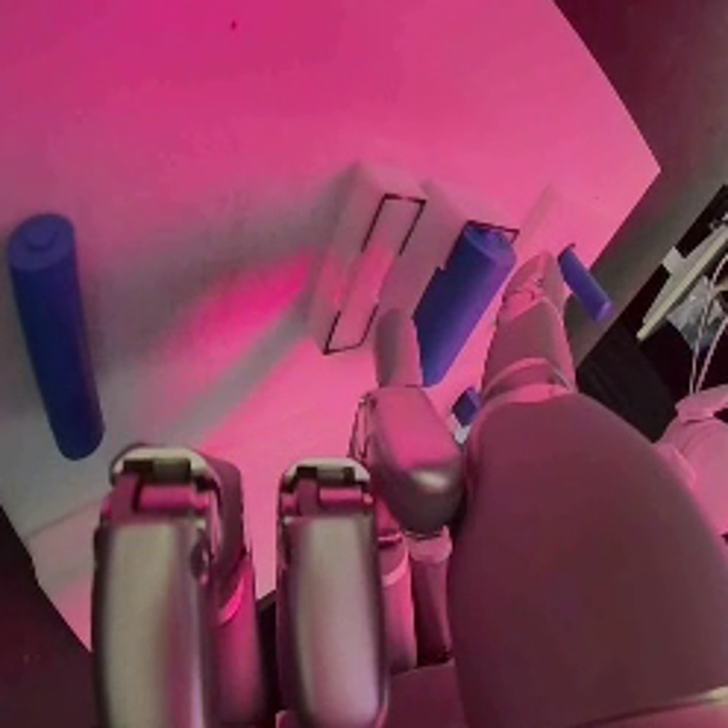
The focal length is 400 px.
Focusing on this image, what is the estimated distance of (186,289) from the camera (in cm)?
10.6

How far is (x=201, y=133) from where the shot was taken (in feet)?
0.270

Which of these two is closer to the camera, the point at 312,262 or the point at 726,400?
the point at 312,262

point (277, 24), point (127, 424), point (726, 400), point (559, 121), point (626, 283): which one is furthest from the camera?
point (626, 283)

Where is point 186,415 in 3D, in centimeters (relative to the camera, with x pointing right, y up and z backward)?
(-6.3, -1.3, -13.6)

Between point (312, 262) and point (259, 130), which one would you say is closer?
point (259, 130)

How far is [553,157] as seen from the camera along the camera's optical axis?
0.161m

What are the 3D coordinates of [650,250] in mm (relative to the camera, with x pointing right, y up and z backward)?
(366, 134, -421)

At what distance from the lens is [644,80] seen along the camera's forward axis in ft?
0.517

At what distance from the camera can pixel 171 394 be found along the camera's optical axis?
126 mm

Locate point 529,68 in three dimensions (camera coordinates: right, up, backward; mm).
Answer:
(52, 86, -118)

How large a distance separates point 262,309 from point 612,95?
0.175 metres

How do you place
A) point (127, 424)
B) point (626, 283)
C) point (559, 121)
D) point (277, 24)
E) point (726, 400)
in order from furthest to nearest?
point (626, 283)
point (726, 400)
point (559, 121)
point (127, 424)
point (277, 24)

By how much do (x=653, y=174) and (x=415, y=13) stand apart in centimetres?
27.1

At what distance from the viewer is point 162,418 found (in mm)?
129

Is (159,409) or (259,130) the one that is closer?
(259,130)

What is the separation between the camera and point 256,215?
105mm

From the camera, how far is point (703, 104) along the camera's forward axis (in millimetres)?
211

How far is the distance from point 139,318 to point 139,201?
28 mm

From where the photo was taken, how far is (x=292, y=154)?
0.099m

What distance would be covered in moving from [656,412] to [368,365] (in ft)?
7.456

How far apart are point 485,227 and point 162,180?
10.3 cm
